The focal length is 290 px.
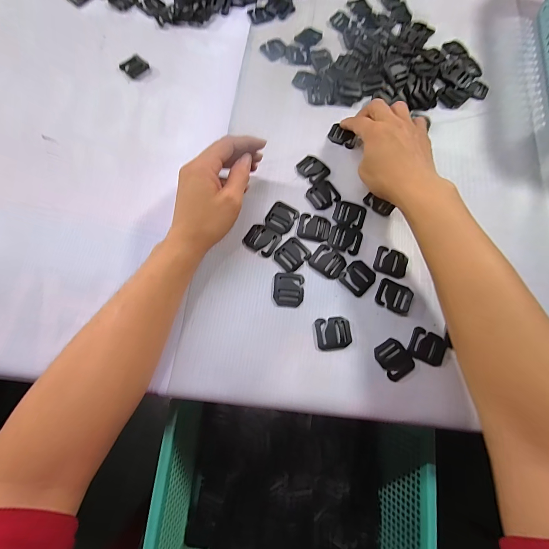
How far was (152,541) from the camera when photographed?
295mm

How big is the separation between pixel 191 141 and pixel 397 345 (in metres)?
0.329

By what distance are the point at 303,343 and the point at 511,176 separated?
1.065 ft

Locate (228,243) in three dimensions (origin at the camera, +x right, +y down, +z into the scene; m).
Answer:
(-0.049, -0.033, 0.312)

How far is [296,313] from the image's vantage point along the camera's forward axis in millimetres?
296

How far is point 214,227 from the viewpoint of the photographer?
264 millimetres

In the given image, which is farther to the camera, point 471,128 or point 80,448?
point 471,128

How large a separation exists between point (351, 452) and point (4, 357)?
40.2cm

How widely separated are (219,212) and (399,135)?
0.620ft

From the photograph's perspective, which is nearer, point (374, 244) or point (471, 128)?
point (374, 244)

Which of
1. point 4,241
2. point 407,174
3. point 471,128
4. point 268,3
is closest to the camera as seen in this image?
point 407,174

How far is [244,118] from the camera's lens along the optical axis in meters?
0.365

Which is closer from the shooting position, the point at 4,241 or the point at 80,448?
the point at 80,448

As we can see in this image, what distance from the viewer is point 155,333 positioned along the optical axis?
0.811 feet

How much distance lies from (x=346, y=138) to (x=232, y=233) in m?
0.187

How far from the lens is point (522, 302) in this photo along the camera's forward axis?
21.3 centimetres

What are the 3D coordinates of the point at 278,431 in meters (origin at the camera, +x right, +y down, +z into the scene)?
(0.005, 0.211, 0.394)

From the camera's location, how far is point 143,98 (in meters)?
0.372

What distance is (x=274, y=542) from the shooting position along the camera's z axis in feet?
1.176

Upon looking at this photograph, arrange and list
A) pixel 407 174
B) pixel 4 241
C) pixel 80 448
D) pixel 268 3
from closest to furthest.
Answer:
pixel 80 448 → pixel 407 174 → pixel 4 241 → pixel 268 3

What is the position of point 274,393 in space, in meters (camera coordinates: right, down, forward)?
(0.000, 0.111, 0.273)

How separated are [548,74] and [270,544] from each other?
0.709m

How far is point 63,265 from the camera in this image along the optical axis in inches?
11.75
